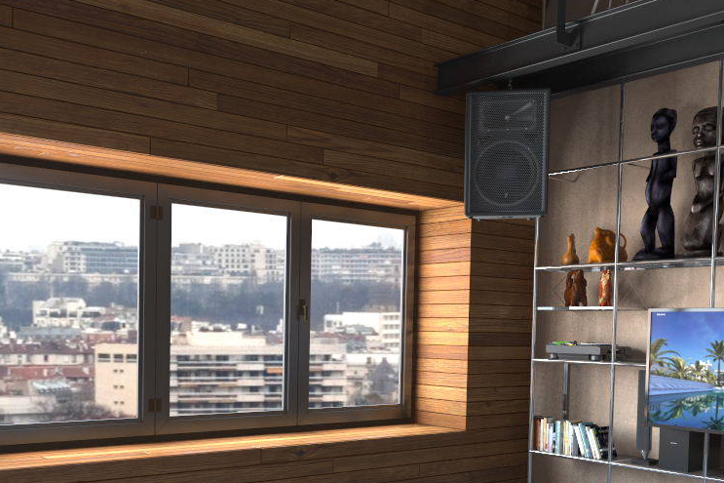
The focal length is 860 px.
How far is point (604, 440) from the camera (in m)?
5.104
